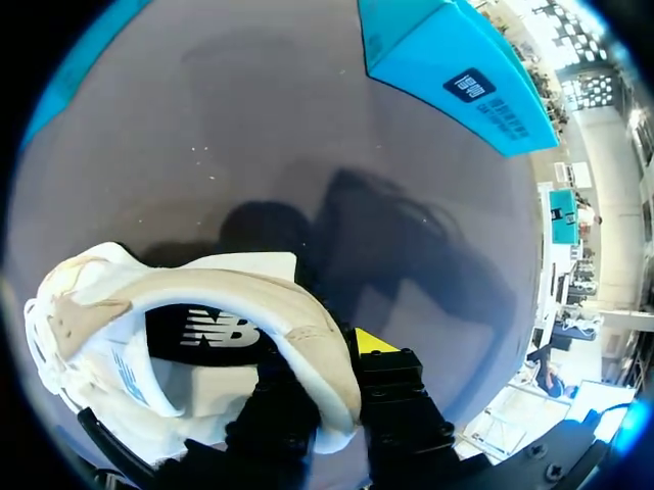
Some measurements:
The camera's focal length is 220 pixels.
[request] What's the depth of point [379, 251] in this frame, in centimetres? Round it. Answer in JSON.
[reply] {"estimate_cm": 20}
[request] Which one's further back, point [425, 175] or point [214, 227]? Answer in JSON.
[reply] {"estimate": "point [425, 175]"}
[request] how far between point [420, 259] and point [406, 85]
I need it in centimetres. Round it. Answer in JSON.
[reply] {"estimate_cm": 21}
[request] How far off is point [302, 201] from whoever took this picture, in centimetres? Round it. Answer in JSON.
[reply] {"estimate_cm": 17}
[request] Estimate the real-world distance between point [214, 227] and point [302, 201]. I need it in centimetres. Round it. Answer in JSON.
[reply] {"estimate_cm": 7}
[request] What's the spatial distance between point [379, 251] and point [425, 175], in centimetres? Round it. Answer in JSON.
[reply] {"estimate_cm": 11}
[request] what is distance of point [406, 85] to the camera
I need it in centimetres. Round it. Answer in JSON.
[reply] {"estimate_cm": 20}
